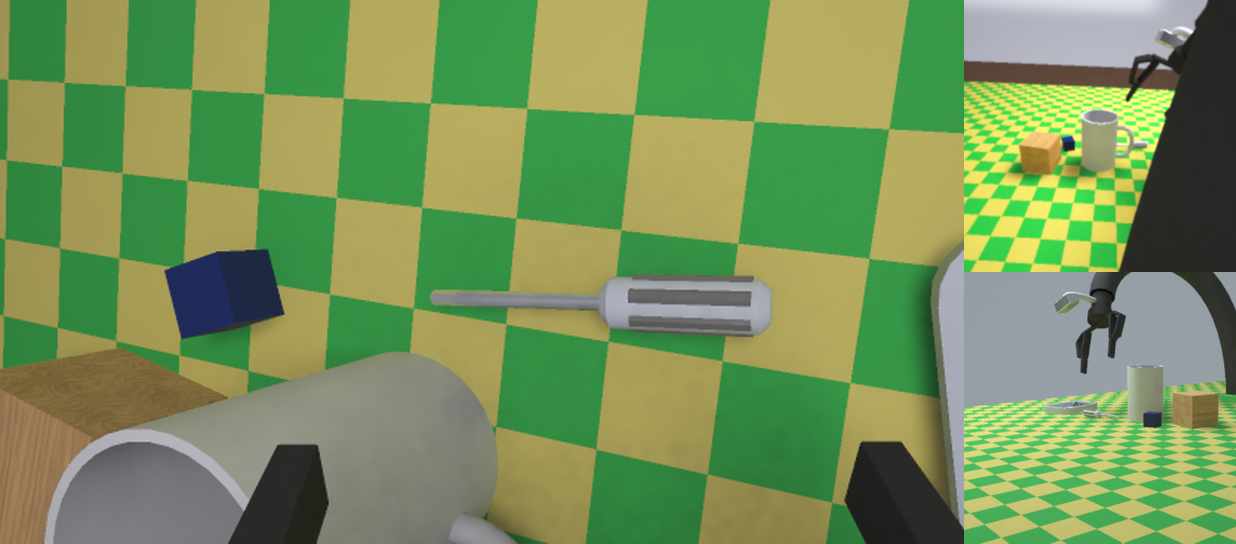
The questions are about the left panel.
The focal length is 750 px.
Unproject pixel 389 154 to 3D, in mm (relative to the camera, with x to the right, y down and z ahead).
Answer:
(-33, -43, 274)

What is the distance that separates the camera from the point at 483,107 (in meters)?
0.257

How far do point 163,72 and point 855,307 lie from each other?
0.277m

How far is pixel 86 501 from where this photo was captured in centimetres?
19.9

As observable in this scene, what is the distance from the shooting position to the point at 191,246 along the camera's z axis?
1.041 feet

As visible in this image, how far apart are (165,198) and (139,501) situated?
14.7 centimetres

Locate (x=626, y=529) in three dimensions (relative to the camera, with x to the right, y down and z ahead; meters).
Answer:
(0.048, 0.086, 0.245)

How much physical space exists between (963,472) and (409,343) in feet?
0.582

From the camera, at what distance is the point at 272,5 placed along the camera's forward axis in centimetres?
29.2

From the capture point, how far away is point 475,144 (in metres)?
0.259

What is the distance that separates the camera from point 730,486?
0.229 metres

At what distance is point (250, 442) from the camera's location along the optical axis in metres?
0.180

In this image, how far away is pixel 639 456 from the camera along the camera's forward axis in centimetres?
24.1

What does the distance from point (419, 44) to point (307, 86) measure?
50 millimetres

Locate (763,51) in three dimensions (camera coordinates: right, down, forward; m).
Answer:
(0.083, -0.066, 0.218)

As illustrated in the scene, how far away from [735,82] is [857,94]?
0.034 meters

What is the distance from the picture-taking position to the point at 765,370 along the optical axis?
223 mm
